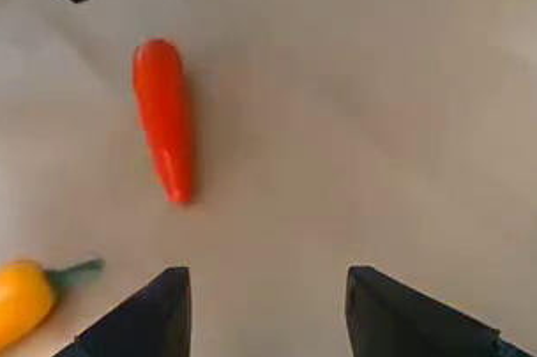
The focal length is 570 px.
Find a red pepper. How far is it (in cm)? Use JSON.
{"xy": [163, 115], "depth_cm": 15.8}
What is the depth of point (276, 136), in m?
0.159
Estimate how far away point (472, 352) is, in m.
0.070
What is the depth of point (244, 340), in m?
0.133
